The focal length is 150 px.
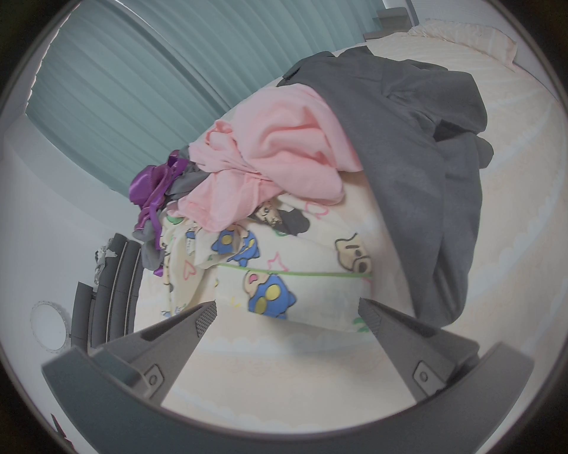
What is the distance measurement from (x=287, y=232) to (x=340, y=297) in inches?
2.61

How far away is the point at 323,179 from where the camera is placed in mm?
102

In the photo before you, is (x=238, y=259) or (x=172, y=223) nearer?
(x=238, y=259)

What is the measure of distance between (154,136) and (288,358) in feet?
5.816

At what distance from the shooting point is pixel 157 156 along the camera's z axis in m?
1.173

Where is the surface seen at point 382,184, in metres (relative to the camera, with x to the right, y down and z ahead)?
(0.052, -0.023, 0.070)

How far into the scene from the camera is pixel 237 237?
0.158 meters

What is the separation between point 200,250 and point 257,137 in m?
0.120

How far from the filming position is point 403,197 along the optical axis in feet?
0.198

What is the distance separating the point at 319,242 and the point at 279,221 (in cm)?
4.1

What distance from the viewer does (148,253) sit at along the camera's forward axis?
0.702 ft

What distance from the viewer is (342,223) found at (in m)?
0.111

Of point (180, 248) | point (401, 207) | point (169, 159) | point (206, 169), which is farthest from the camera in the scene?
point (169, 159)

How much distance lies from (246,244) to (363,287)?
0.360ft

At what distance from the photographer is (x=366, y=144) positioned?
0.074 m

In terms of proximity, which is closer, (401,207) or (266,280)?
(401,207)

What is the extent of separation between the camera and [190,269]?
156 mm

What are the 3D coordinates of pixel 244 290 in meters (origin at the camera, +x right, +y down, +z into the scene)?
(-0.036, 0.058, 0.132)

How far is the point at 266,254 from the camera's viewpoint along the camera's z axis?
134mm

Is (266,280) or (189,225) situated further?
(189,225)

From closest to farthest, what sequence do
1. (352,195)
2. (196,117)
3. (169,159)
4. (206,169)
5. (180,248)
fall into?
(352,195)
(180,248)
(206,169)
(169,159)
(196,117)

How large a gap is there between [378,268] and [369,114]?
9.9cm

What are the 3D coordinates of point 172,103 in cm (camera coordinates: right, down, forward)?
(-90.4, -100.7, 85.1)
